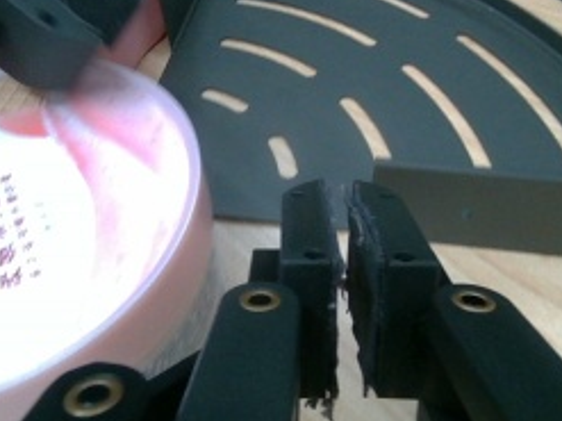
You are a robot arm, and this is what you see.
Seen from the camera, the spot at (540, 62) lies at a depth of 23.8 cm.
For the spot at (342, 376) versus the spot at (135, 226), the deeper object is the spot at (342, 376).
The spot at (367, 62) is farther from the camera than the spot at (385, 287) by 17.3 cm.
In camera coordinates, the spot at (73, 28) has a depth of 10.9 cm.
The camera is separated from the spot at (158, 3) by 24.5 cm.
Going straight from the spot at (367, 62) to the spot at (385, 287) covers 19.5 cm.
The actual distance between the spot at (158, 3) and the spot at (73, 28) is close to 15.0 cm.
